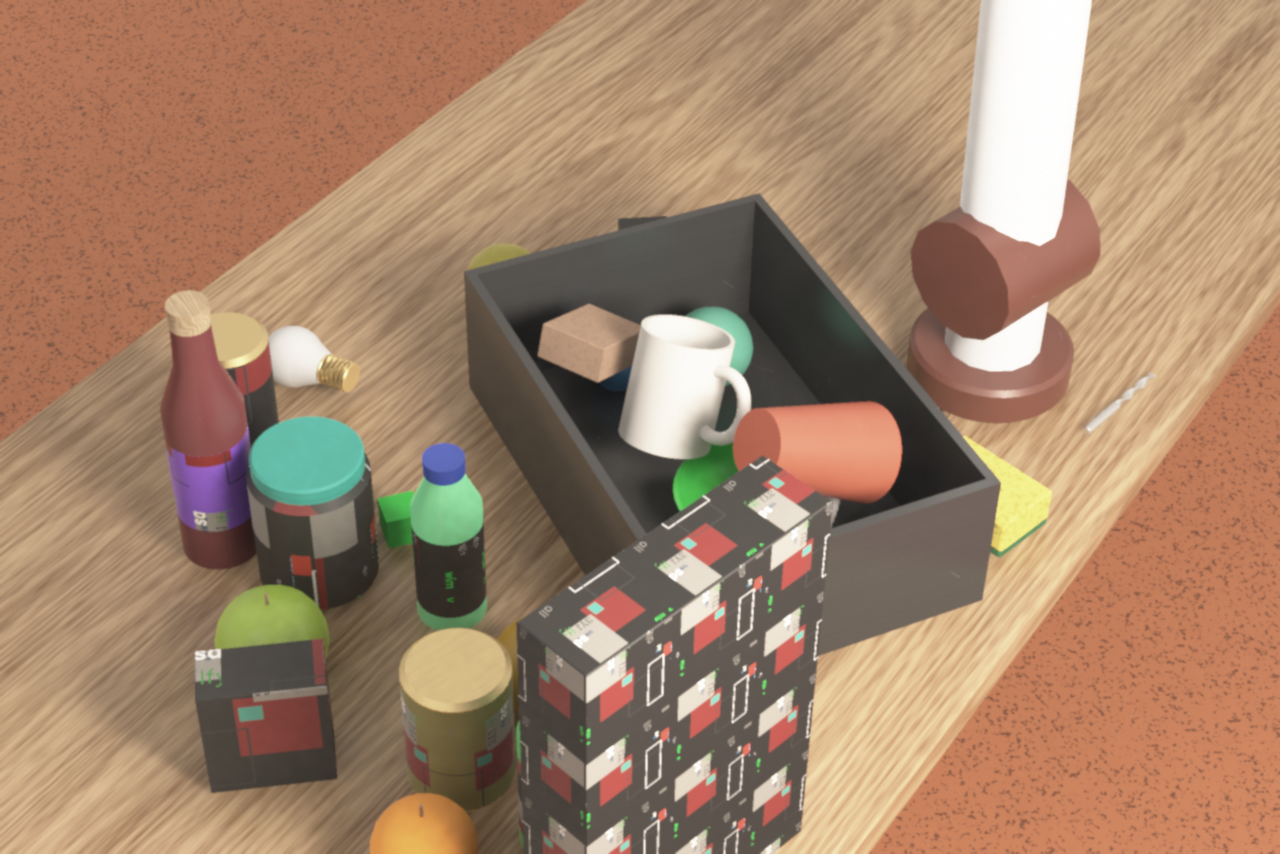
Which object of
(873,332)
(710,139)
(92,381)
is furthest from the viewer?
(710,139)

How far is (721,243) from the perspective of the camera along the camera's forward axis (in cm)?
187.9

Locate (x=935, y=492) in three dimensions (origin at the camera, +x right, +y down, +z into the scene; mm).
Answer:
(221, 49, 1702)

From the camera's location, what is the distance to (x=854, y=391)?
5.863 feet

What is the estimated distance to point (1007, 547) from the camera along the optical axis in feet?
5.678

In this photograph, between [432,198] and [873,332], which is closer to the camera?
[873,332]

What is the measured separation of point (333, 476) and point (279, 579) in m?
0.102

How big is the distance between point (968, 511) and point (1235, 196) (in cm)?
61.8

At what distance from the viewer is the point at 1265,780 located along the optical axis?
2569 millimetres

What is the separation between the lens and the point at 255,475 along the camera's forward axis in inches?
63.44

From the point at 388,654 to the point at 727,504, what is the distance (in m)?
0.415

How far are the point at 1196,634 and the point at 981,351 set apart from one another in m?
1.034

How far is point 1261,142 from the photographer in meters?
2.148

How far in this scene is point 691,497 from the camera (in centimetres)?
174.6

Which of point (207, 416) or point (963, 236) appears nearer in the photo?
point (207, 416)

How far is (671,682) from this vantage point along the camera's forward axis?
4.254 feet

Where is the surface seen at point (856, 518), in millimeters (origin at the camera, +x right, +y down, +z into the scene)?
(167, 70, 1756)
